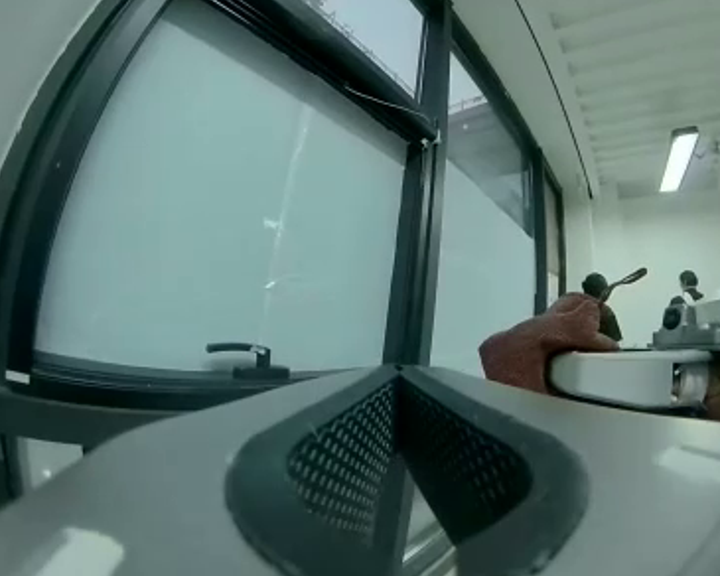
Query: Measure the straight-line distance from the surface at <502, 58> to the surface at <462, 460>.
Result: About 2.05m
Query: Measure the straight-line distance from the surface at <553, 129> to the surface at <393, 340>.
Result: About 2.25m
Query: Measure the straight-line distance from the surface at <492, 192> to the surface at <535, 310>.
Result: About 1.08m
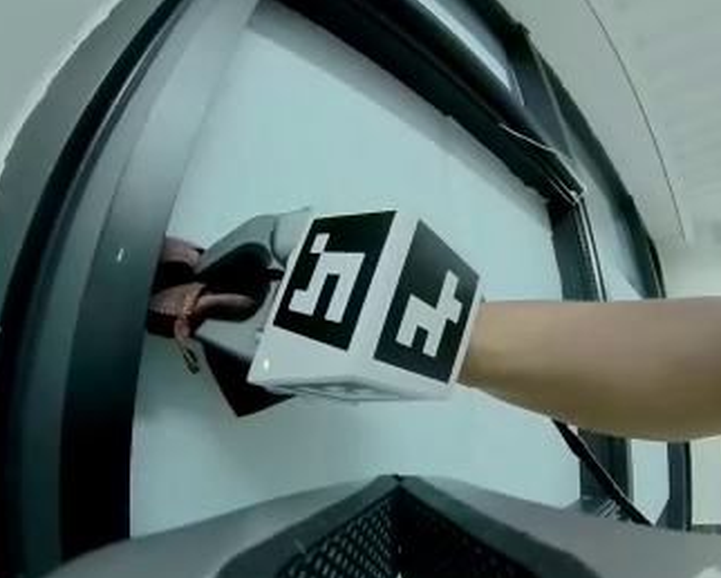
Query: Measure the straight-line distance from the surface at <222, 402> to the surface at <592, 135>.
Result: About 2.18m
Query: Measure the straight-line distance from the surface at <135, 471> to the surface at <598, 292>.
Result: About 0.87m
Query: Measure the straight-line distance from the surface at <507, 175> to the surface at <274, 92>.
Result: About 0.55m
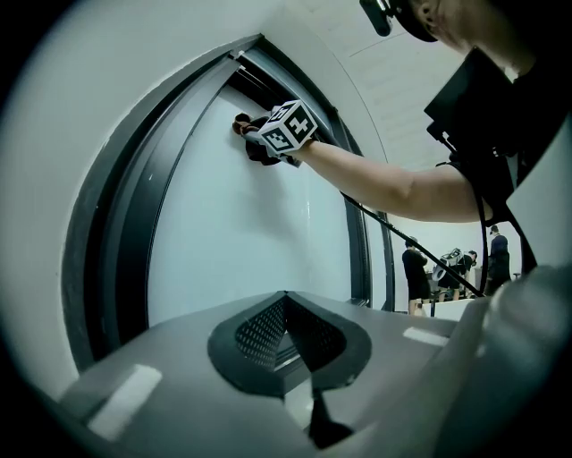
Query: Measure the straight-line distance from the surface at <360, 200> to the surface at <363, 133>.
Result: About 1.77m
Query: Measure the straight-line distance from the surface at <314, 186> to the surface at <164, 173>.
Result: About 0.51m
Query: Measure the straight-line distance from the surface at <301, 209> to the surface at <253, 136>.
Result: About 0.27m
